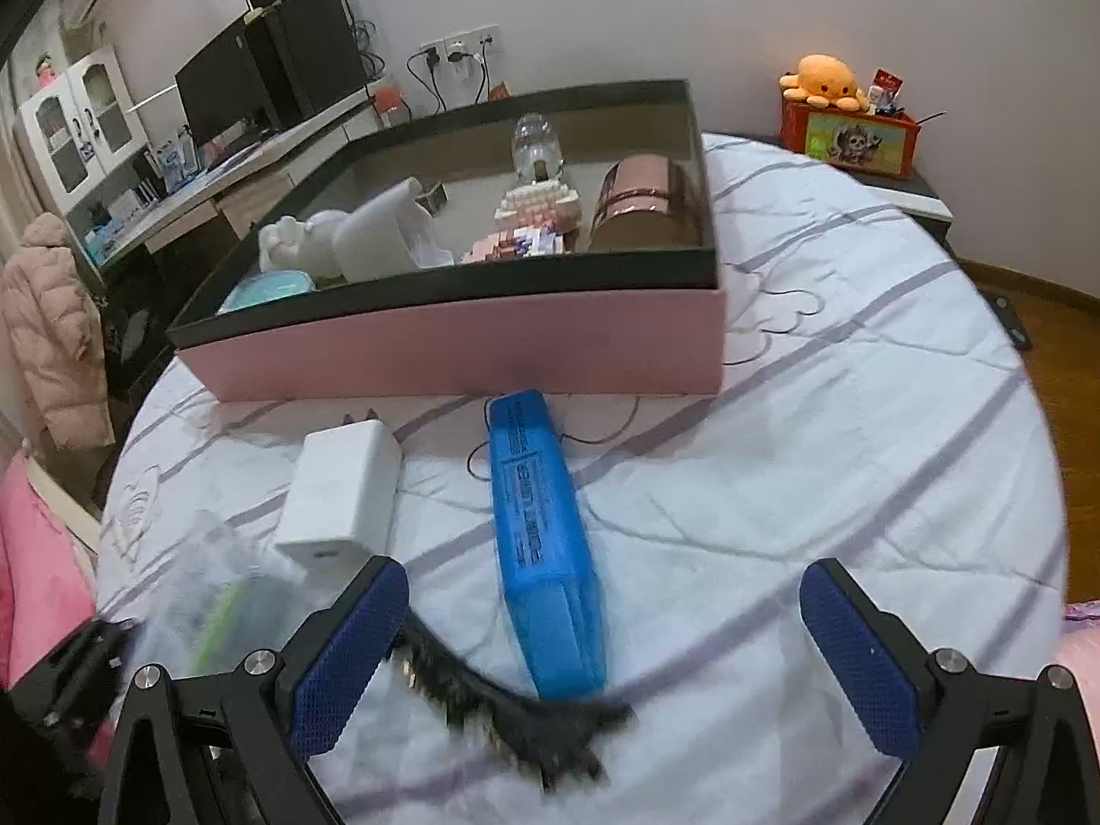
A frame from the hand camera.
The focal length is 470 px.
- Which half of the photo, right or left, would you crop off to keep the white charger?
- right
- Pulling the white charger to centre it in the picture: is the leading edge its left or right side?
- right
